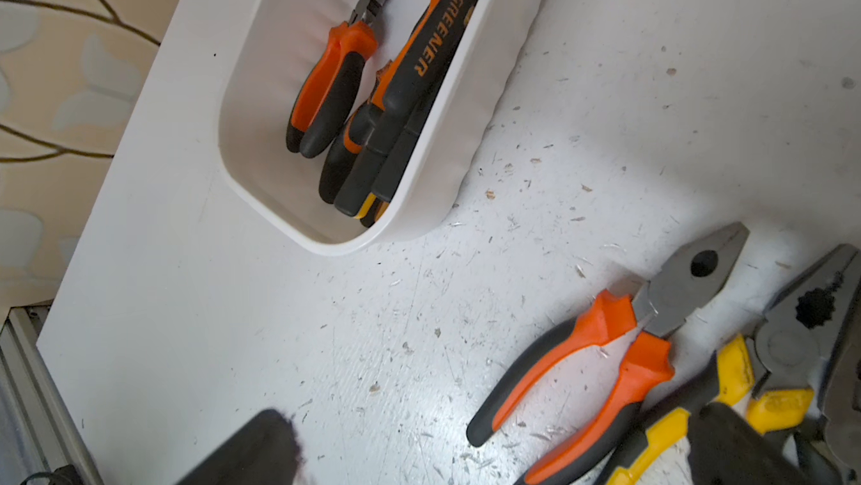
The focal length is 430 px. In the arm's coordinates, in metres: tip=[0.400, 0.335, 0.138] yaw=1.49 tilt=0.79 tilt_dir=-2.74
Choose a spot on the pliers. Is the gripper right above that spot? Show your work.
Pliers: at (693, 274)
Spot straight below the gripper: (596, 358)
Gap right in the picture: about 0.045 m
Gap up in the picture: about 0.037 m
Picture right, in the arm's axes = (cos(yaw), sin(yaw)) = (cos(1.49), sin(1.49)) = (0.081, 0.997)
Picture up, in the arm's axes = (-sin(yaw), cos(yaw)) = (-0.997, 0.081)
Move = gap right * picture right + gap up * picture up = 0.045 * (0.081, 0.997) + 0.037 * (-0.997, 0.081) = (-0.033, 0.048) m
Target = tip + move = (0.400, 0.335) + (-0.033, 0.048) = (0.367, 0.383) m
Length of the move = sqrt((-0.033)^2 + 0.048^2) = 0.058 m
Lined up (within 0.02 m)? 0.058 >= 0.02, so no
